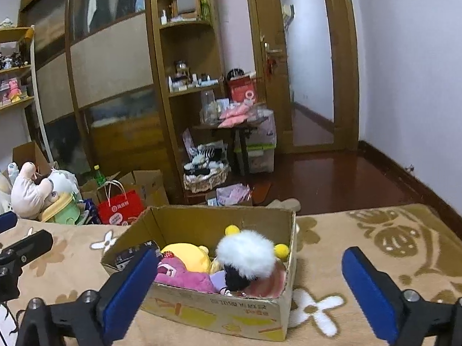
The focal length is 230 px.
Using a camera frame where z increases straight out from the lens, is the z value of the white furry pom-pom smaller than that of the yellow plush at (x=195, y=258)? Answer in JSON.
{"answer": "yes"}

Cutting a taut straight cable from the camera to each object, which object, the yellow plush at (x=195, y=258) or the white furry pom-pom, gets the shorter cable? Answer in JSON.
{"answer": "the white furry pom-pom"}

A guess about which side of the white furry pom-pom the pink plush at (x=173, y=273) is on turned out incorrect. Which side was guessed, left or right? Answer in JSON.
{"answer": "right"}

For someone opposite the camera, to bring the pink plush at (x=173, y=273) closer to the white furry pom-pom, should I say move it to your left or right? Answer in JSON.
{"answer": "left"}

